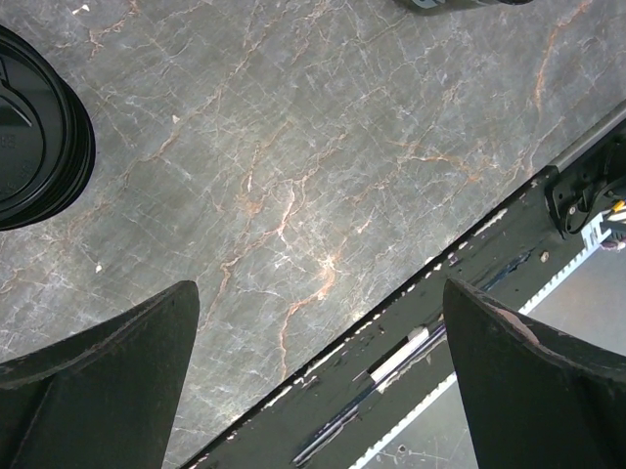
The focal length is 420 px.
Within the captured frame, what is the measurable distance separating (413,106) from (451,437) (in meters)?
0.342

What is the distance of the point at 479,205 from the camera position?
0.394 m

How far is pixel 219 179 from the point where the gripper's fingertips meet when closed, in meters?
0.166

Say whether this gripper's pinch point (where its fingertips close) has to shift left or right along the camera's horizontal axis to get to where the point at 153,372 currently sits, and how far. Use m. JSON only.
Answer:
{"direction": "left", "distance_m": 0.043}

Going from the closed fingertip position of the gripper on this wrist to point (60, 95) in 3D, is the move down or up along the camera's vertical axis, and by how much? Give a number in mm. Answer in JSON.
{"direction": "up", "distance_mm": 83}

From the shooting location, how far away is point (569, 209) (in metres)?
0.429

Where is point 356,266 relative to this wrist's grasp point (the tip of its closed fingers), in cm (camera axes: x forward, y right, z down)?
(20.2, 3.4, 0.7)

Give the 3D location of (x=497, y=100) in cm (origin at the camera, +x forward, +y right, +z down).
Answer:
(37.6, 16.6, -12.1)

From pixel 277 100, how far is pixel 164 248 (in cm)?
12.7

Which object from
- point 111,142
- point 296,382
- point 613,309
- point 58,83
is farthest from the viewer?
point 613,309

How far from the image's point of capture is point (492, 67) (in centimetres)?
36.6

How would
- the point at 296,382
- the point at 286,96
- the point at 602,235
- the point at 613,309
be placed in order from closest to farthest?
the point at 286,96, the point at 296,382, the point at 602,235, the point at 613,309

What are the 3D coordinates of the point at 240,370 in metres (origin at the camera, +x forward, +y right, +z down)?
(0.328, -0.056, 0.106)

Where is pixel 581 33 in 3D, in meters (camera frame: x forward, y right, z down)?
(0.403, 0.262, -0.197)

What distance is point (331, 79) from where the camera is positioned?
1.011ft

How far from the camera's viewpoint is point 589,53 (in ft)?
1.354

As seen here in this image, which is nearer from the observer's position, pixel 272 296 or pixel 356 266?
pixel 272 296

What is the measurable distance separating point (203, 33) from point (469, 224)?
276 mm

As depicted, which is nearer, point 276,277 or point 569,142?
point 276,277

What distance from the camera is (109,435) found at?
8.8cm

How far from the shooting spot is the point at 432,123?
353mm

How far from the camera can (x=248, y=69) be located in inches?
11.14

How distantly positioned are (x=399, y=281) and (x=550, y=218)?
193mm

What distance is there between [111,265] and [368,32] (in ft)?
0.798

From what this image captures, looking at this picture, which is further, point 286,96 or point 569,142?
point 569,142

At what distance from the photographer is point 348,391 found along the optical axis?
375mm
